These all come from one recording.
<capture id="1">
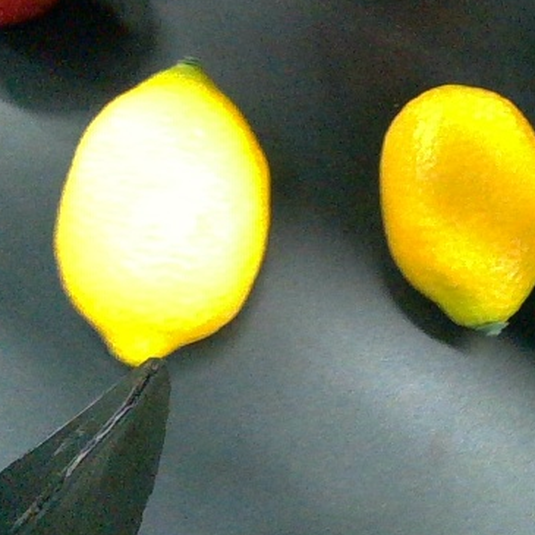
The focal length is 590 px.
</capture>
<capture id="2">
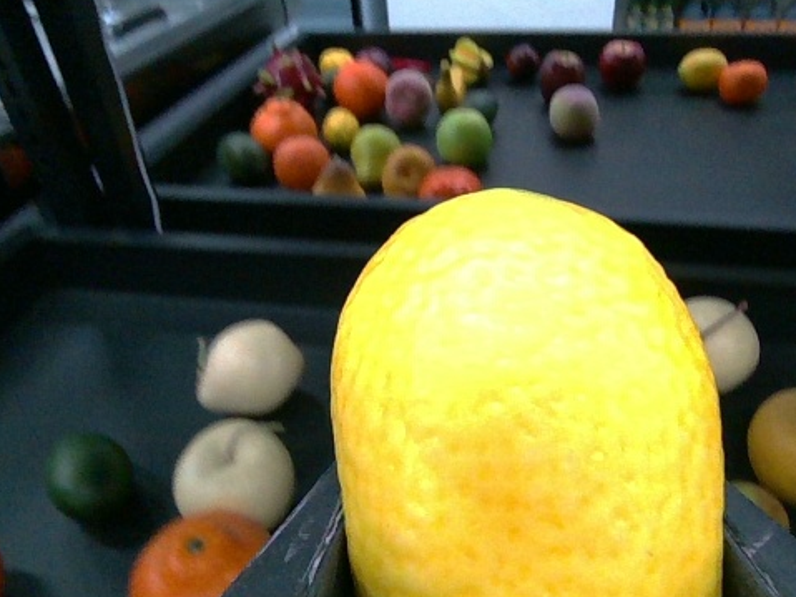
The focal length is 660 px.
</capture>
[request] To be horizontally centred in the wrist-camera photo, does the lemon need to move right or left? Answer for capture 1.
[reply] right
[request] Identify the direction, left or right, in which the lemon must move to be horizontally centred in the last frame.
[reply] left
